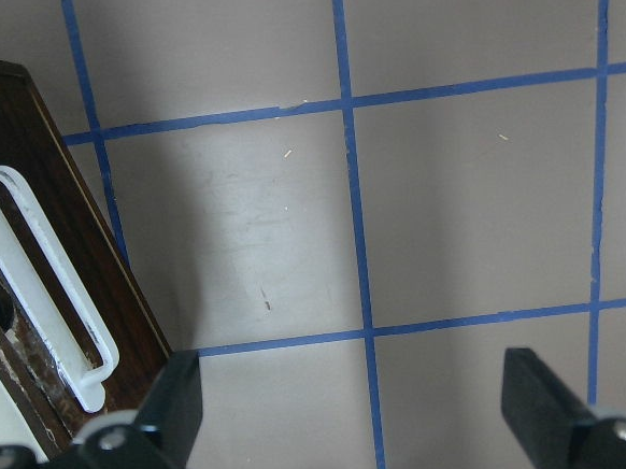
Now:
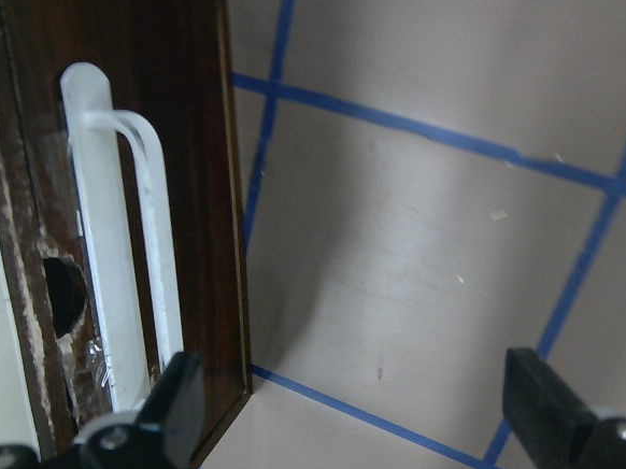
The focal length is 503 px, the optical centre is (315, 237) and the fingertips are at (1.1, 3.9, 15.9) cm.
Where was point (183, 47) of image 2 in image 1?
[15, 124]
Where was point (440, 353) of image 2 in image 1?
[299, 266]
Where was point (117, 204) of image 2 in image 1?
[9, 234]
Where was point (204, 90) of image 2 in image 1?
[44, 152]
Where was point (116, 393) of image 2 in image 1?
[64, 367]
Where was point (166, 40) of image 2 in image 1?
[0, 121]
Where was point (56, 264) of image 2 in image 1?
out of view
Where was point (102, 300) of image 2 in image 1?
[26, 301]
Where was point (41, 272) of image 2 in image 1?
out of view
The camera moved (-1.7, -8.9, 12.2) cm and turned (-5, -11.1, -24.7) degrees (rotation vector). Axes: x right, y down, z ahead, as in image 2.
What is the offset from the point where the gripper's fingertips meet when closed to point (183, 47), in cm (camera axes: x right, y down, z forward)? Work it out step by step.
Match in image 1: (15, 124)
Lens distortion: small
Corrected for the turn = (15, 124) rotated by (5, 11.1, 24.7) degrees = (202, -2)
Disparity in y = -2 - 47 = -49 px
Pixels from centre = -2 - 237 = -239 px
Depth = (focal length * move down - pixels from centre * move ahead) / disparity = (503 * (-8.9) - (-239) * 12.2) / (-49) = (-4476.7 - (-2915.8)) / (-49) = -1560.9 / (-49) = 31.9 cm
Right of the camera = (x - centre x) * depth / focal length = (183 - 315) * 31.9 / 503 = -8.4 cm
Down from the camera = (y - centre y) * depth / focal length = (47 - 237) * 31.9 / 503 = -12.0 cm
From the fingertips = (right, down, depth) - fingertips = (-8.4, -12.0, 31.9) - (1.1, 3.9, 15.9) = (-9.5, -15.9, 16.0) cm
Between the fingers? no
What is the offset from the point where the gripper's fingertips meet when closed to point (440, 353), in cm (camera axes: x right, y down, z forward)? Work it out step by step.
Match in image 1: (299, 266)
Lens distortion: small
Corrected for the turn = (299, 266) rotated by (5, 11.1, 24.7) degrees = (393, 235)
Disparity in y = 235 - 353 = -118 px
Pixels from centre = 235 - 237 = -2 px
Depth = (focal length * move down - pixels from centre * move ahead) / disparity = (503 * (-8.9) - (-2) * 12.2) / (-118) = (-4476.7 - (-24.4)) / (-118) = -4452.3 / (-118) = 37.7 cm
Right of the camera = (x - centre x) * depth / focal length = (440 - 315) * 37.7 / 503 = 9.4 cm
Down from the camera = (y - centre y) * depth / focal length = (353 - 237) * 37.7 / 503 = 8.7 cm
From the fingertips = (right, down, depth) - fingertips = (9.4, 8.7, 37.7) - (1.1, 3.9, 15.9) = (8.3, 4.8, 21.8) cm
Between the fingers? no
